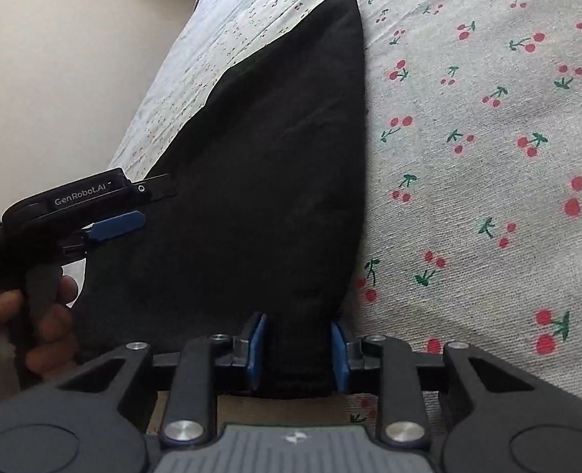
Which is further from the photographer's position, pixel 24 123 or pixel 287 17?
pixel 24 123

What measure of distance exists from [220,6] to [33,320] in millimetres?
923

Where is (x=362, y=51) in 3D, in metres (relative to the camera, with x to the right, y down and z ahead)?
(0.048, -0.125, 0.232)

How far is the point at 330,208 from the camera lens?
0.573ft

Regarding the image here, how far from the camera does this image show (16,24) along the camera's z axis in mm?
1206

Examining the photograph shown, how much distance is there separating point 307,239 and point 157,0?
2.284 meters

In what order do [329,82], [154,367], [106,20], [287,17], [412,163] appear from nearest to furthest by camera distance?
1. [154,367]
2. [412,163]
3. [329,82]
4. [287,17]
5. [106,20]

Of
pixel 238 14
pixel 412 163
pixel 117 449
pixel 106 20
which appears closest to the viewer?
pixel 117 449

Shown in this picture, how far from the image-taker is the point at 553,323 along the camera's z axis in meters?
0.098

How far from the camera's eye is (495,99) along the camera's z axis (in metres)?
0.143

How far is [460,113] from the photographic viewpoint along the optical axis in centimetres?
15.6

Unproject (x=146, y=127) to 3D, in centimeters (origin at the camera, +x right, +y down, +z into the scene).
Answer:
(-30.9, -23.1, 74.3)

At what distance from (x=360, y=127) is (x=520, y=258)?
0.381 ft

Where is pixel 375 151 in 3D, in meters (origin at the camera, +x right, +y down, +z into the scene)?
(0.043, -0.044, 0.190)

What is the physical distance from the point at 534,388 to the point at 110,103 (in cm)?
184.1

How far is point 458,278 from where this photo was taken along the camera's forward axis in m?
0.132

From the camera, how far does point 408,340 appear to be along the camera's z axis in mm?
139

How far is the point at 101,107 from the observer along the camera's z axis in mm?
1507

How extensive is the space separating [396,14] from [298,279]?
0.197 metres

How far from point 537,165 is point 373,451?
0.394 ft

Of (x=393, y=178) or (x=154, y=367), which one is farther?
(x=393, y=178)

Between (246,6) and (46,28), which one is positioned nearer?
(246,6)

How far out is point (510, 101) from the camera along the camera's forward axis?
13.6cm
